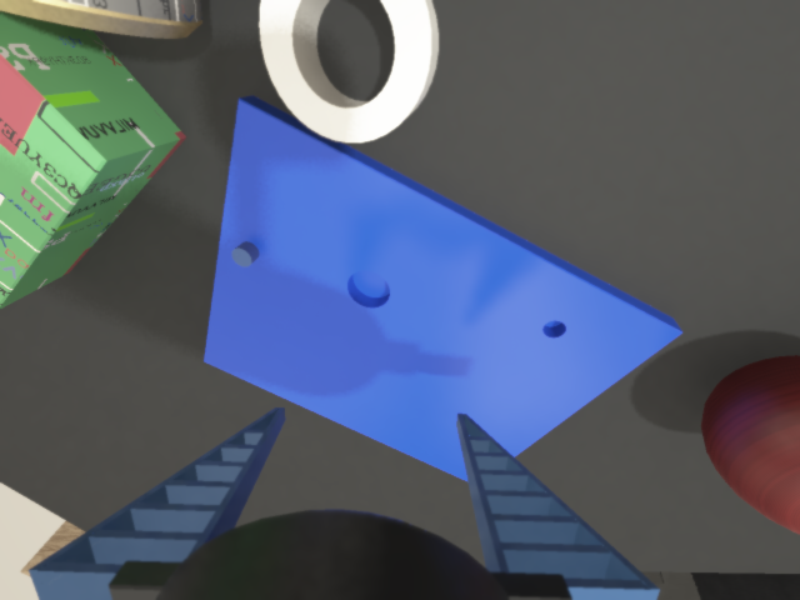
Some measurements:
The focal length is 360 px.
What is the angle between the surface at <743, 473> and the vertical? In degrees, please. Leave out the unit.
26

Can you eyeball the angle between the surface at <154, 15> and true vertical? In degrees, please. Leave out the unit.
11

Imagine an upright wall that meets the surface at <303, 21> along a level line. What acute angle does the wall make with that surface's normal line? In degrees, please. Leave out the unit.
90

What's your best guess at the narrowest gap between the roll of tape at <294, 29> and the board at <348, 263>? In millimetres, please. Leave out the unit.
5

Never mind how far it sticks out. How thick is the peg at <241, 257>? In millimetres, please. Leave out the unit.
10

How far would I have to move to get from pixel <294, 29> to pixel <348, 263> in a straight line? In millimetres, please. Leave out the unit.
84

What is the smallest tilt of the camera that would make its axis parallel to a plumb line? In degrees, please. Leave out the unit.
37

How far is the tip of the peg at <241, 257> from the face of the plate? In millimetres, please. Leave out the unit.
7

